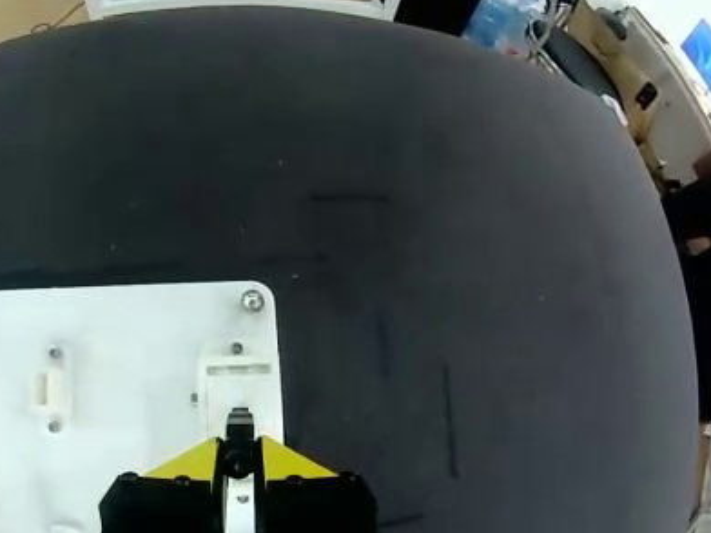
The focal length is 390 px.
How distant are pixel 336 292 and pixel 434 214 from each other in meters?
0.073

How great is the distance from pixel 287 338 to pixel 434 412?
0.076m

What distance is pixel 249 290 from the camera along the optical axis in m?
0.150

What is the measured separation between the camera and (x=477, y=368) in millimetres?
180

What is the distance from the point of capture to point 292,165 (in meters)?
0.189

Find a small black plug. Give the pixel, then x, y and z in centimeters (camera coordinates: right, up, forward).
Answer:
(236, 425), at (-3.4, -4.7, 10.3)

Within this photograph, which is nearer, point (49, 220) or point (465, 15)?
point (49, 220)

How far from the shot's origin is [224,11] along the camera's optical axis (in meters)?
0.227

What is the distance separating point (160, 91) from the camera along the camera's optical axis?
185 mm

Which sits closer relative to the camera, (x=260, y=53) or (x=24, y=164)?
(x=24, y=164)

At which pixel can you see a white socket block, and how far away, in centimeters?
[236, 368], 12.3 centimeters

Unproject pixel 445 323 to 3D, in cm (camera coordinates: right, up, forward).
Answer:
(4.4, -2.6, 18.3)

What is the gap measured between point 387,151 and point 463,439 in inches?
6.09

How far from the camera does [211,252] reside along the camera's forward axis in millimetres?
160

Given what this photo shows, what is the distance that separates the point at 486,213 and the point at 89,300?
0.212 m

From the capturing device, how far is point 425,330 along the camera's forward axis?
7.01 inches

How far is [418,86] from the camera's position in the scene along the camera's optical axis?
0.244 m

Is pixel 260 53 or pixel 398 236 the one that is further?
pixel 260 53

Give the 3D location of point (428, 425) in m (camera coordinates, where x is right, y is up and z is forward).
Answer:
(0.036, -0.070, 0.162)
